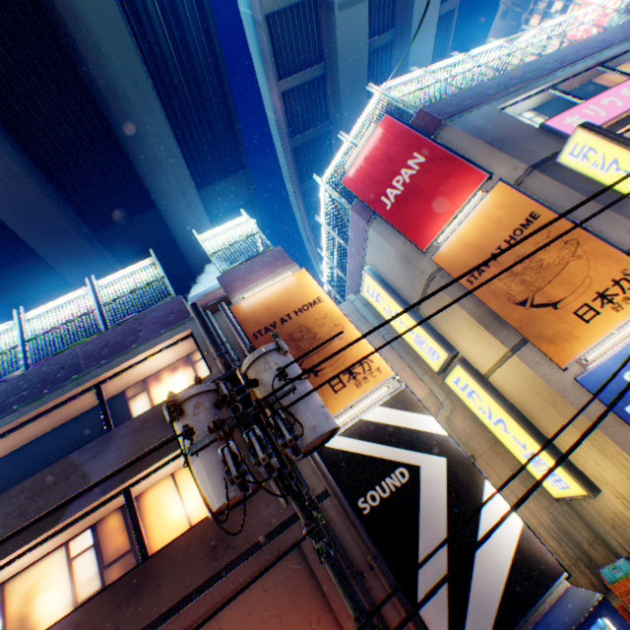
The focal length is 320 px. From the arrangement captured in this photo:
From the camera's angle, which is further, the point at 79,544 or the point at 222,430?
the point at 79,544

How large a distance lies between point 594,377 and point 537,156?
19.2 ft

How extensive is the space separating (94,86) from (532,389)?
20452mm

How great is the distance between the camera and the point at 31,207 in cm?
1577

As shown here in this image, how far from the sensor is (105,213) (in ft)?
63.6

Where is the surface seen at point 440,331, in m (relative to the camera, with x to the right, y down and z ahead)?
(4.20, 0.54, 10.53)

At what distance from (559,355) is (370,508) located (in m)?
5.66

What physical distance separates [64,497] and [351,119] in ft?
77.8

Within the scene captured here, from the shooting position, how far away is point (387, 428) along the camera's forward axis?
7.24 m

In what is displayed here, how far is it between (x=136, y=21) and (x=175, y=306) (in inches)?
574

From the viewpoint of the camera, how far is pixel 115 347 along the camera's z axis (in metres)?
9.02

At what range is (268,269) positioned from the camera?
10344 mm

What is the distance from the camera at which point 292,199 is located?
27.5 m

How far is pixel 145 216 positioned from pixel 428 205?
18.4 meters

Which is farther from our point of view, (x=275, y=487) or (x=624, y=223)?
(x=624, y=223)

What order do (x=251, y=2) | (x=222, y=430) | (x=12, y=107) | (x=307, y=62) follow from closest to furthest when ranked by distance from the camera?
(x=222, y=430)
(x=12, y=107)
(x=251, y=2)
(x=307, y=62)

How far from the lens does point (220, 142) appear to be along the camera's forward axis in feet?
67.1

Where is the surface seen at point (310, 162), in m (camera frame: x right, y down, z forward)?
(-0.34, -11.57, 23.97)

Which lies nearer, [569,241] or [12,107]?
[569,241]

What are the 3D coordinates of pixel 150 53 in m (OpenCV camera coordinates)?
(-8.11, -12.85, 15.48)

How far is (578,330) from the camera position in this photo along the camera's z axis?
731 centimetres

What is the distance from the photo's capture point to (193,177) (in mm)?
20875

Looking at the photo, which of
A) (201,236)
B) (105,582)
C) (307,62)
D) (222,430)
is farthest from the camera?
(307,62)
